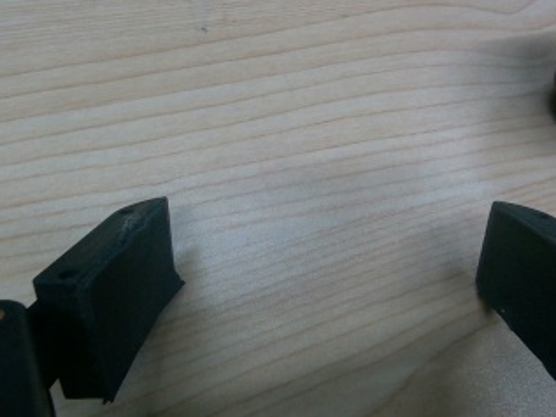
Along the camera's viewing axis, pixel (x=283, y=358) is 9.1 cm out.
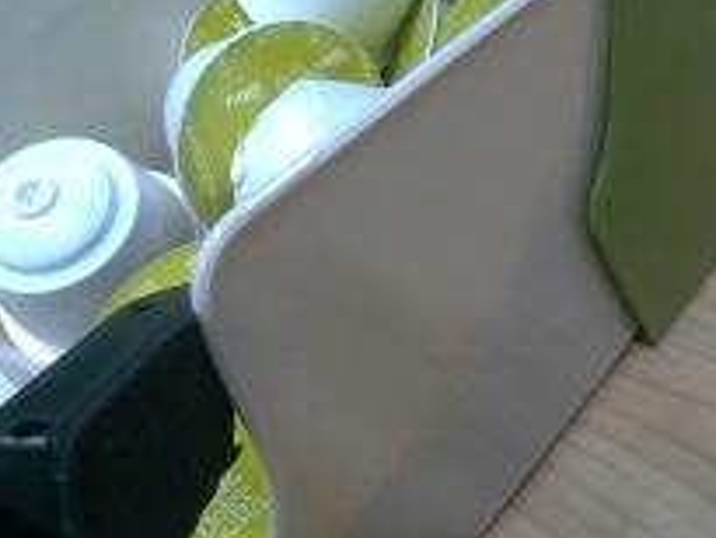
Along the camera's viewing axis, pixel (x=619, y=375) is 19.4 cm out.
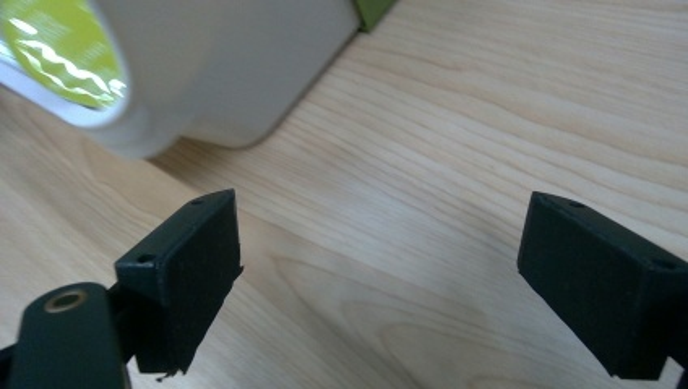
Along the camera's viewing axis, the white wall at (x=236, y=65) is 13.1 cm out.
